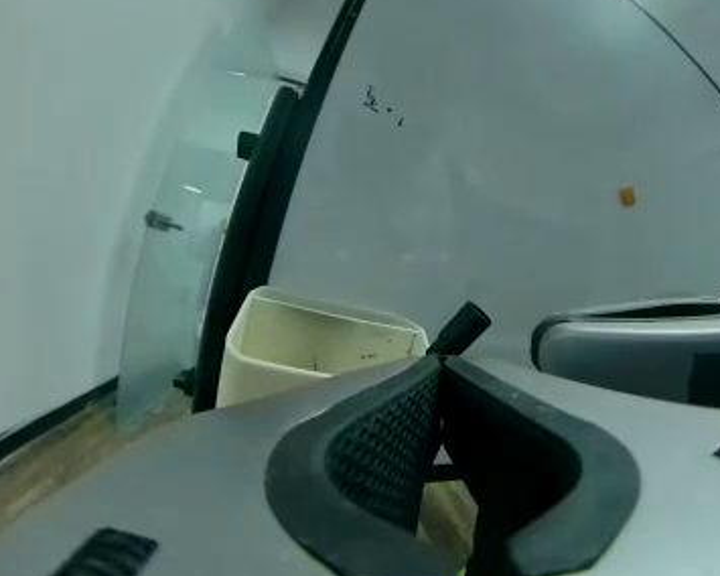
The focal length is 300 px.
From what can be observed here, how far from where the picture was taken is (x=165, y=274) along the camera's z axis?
1.854 meters

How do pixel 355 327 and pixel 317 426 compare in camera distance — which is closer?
pixel 317 426

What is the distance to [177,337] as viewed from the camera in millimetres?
2086

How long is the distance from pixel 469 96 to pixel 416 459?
1.143 feet

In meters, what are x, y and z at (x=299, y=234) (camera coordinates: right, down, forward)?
(-0.055, -0.046, 0.275)

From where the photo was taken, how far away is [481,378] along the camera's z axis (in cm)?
9.3

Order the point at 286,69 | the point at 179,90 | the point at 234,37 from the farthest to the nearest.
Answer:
the point at 286,69
the point at 234,37
the point at 179,90

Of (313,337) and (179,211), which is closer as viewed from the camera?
(313,337)

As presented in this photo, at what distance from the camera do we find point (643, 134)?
34.1 centimetres

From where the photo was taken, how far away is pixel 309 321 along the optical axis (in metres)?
0.224

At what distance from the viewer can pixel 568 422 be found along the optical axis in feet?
0.205

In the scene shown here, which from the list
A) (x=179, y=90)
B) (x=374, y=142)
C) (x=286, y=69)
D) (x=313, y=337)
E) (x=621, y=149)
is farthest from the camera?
(x=286, y=69)

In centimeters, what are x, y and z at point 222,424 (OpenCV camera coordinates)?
(-3.5, 3.5, 7.8)

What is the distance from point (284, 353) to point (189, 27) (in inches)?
78.93

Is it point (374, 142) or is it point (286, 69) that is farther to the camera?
point (286, 69)

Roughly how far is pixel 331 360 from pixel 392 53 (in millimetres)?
310

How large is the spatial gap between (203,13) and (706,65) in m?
2.444

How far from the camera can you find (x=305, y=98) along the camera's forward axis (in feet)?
0.864

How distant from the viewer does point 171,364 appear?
2057 mm

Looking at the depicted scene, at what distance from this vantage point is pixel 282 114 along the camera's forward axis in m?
0.256

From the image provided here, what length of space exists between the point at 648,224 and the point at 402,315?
435 mm

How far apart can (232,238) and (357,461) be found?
8.79 inches

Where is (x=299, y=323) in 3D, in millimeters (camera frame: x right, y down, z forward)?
(-42, 25, 224)
